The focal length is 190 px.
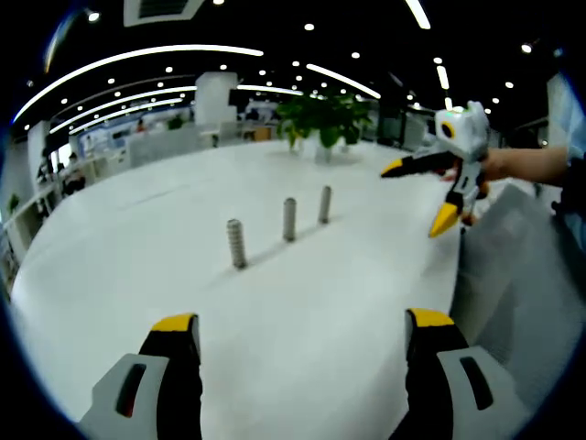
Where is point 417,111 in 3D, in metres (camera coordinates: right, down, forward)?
(3.218, -3.094, 3.928)

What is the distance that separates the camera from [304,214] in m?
0.327

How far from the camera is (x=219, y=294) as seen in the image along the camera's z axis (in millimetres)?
173

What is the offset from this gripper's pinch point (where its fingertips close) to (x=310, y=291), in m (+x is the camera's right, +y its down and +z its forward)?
(0.008, 0.009, 0.071)

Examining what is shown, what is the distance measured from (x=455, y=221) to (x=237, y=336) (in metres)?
0.266

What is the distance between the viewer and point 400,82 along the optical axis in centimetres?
146.5

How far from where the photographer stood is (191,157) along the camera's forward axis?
80.5cm

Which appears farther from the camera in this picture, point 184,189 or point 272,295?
point 184,189

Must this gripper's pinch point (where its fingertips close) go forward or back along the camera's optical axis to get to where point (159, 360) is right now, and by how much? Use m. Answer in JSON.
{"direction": "back", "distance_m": 0.068}

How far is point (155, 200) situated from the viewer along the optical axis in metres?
0.362

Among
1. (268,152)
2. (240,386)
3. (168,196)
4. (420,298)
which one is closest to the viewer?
(240,386)

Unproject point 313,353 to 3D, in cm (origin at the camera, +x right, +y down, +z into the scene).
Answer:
(1.1, 10.1, 12.8)

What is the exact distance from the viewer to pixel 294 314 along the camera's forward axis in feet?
0.529

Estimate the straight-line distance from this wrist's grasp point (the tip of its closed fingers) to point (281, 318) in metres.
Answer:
0.052

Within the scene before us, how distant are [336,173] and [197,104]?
5.086 metres

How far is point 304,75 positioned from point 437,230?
6.315 m

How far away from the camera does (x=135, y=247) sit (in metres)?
0.215

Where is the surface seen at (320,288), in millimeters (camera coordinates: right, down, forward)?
(21, 65, 191)

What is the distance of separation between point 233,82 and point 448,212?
18.550 feet

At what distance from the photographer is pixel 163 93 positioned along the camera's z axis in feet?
11.452

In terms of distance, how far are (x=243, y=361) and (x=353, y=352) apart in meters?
0.088

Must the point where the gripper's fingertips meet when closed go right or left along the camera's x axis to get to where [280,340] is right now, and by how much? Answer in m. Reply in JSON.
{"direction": "left", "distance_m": 0.019}

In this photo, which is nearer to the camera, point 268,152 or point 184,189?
point 184,189

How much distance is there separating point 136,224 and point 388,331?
41.7 cm

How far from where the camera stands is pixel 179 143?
858mm

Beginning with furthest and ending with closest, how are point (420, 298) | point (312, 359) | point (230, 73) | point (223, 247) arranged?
1. point (230, 73)
2. point (223, 247)
3. point (420, 298)
4. point (312, 359)

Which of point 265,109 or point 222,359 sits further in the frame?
point 265,109
